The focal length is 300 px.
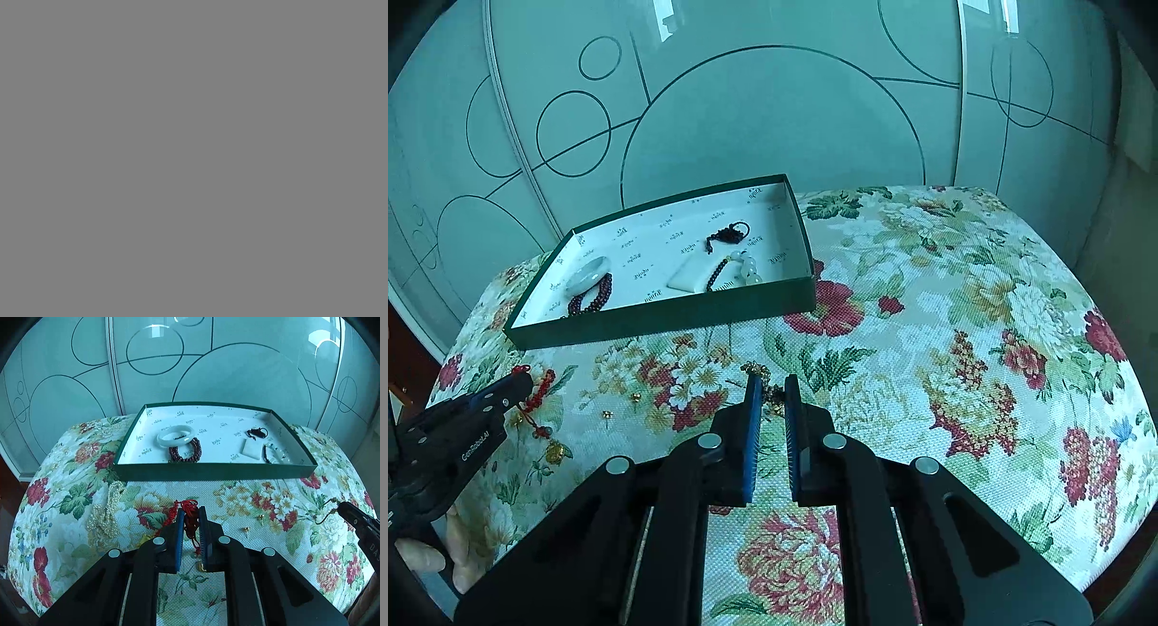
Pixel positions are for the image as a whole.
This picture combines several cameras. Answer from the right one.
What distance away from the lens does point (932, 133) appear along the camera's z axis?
350 millimetres

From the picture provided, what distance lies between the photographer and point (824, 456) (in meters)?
0.075

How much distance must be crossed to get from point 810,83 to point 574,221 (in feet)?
1.470

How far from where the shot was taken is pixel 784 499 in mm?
137

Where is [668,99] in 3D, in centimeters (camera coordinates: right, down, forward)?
(-14.3, -28.8, 31.1)

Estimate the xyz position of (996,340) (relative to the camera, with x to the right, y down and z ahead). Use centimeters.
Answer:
(17.2, 2.3, 18.1)

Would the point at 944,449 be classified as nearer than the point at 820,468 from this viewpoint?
No

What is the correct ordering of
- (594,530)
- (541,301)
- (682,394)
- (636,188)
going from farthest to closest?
(636,188) > (541,301) > (682,394) > (594,530)

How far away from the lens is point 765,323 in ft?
0.747

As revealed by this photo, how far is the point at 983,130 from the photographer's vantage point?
0.345m

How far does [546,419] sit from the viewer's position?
7.30 inches

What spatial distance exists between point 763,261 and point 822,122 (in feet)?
0.779

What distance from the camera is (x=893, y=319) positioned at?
0.212 m

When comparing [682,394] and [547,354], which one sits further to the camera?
[547,354]

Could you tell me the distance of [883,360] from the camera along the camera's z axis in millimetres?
189

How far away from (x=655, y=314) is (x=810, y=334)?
120mm

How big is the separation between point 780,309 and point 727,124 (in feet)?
0.956
